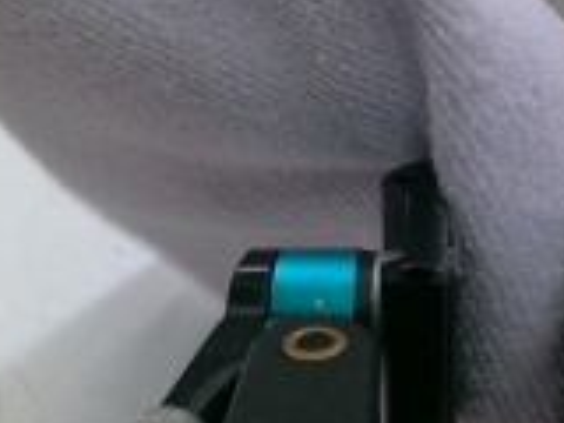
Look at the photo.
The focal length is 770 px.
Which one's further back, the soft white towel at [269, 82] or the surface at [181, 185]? The surface at [181, 185] is the farther one.
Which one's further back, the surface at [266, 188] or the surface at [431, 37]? The surface at [266, 188] is the farther one.
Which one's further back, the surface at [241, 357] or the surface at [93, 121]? The surface at [93, 121] is the farther one.
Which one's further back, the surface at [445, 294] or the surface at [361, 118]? The surface at [361, 118] is the farther one.
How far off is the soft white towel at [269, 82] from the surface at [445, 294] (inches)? They're about 1.5 in apart.
